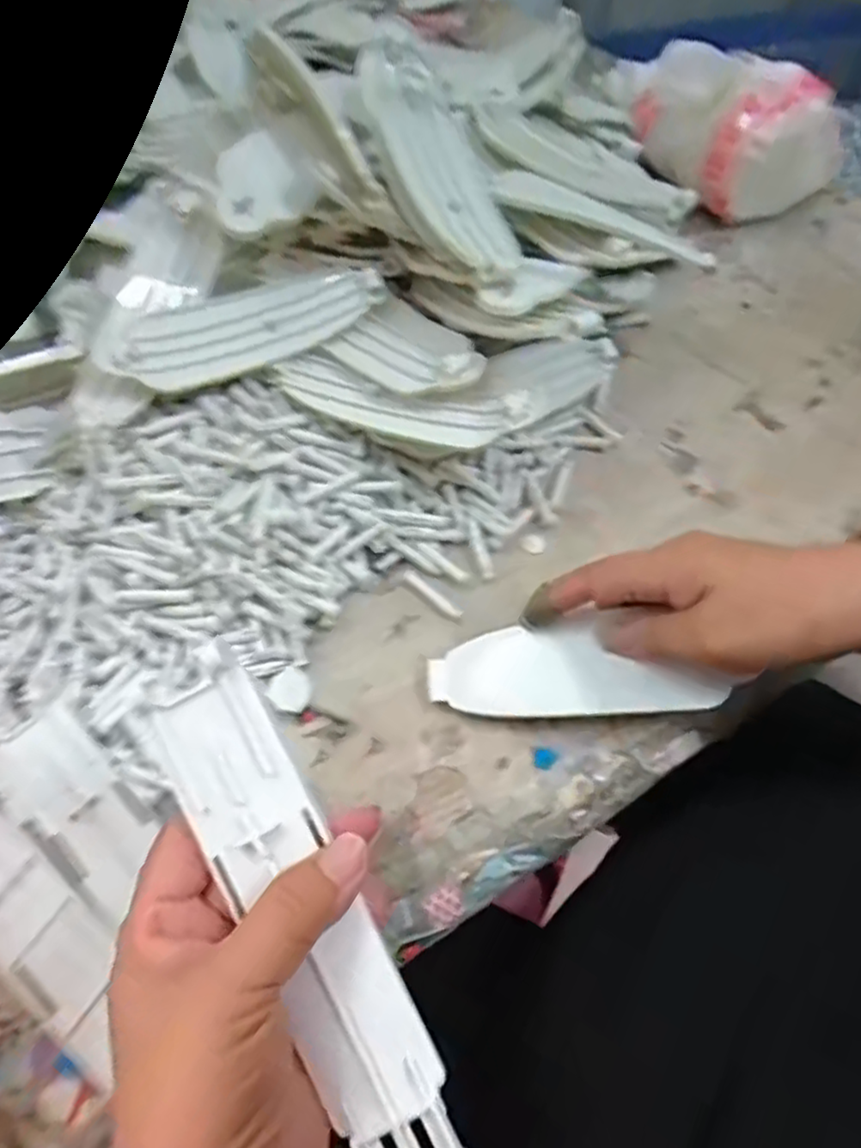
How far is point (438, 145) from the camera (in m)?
0.38
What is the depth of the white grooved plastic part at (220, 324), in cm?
38.9
